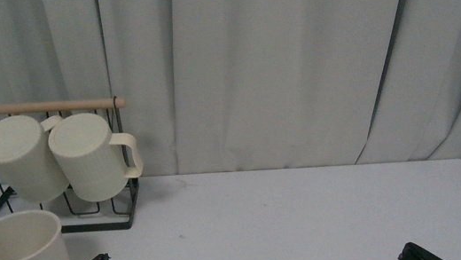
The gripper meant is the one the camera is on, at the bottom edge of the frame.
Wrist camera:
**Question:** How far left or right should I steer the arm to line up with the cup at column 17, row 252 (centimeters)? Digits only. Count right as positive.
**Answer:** -24.6

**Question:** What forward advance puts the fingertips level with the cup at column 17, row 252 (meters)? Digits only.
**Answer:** 0.247

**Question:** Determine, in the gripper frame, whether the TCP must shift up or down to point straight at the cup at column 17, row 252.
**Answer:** down

